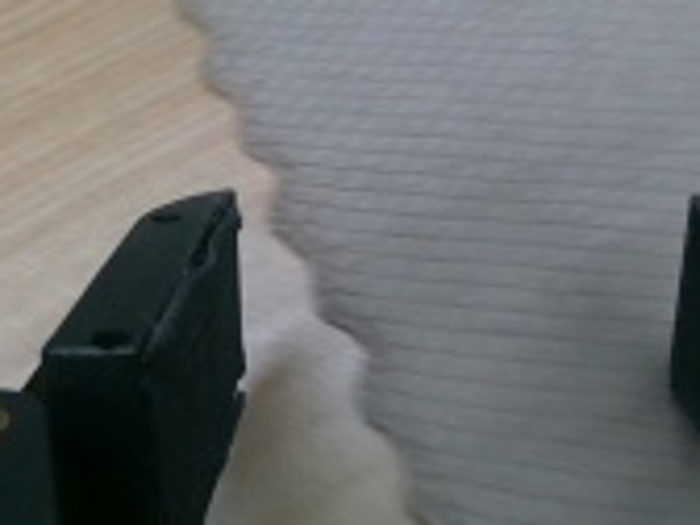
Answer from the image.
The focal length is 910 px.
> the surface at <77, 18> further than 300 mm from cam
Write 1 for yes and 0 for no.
0
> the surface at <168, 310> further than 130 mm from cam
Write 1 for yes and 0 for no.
0
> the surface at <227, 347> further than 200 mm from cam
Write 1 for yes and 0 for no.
0
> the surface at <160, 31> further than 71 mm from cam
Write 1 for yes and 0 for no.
1
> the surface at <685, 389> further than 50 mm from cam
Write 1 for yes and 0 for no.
1
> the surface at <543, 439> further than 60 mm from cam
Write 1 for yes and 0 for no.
1
